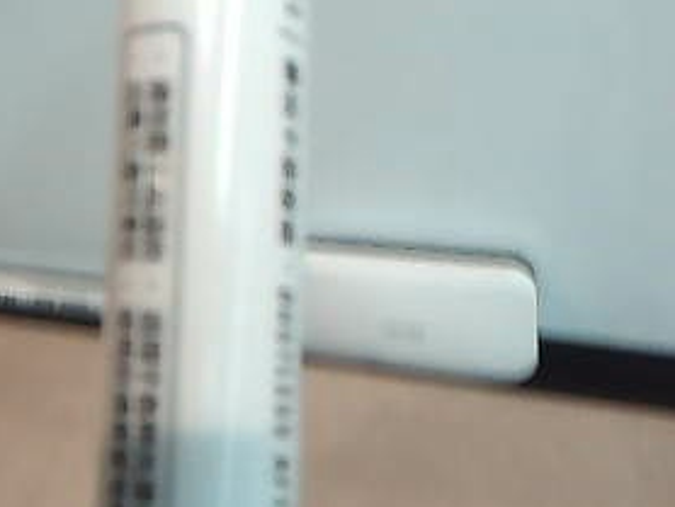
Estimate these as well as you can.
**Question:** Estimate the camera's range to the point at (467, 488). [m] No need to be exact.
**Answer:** 1.4 metres

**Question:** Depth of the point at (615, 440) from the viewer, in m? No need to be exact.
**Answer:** 1.4 metres

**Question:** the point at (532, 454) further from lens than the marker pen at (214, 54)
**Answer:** yes

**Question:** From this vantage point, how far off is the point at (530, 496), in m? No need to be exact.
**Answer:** 1.3 metres

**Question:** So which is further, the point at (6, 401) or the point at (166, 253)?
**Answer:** the point at (6, 401)

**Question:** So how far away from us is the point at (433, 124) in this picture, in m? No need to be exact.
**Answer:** 0.5 metres

